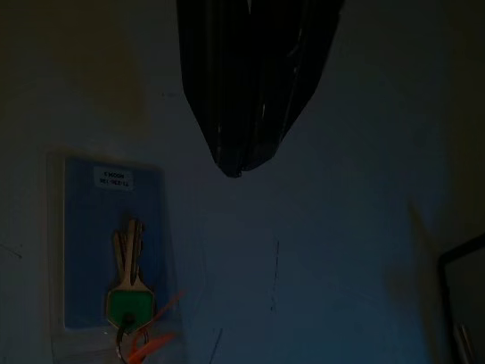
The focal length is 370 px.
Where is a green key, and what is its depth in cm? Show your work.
Position in the image: (131, 299)
Edge pixels: (130, 221), (130, 333)
Size in the image = 333 - 221 = 112 px
Physical size: about 5.3 cm
Distance from the camera = focal length * physical size / size in the image = 370 * 5.3 / 112 = 17.5 cm
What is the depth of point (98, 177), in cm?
18.2
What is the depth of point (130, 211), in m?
0.183
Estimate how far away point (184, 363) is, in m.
0.177
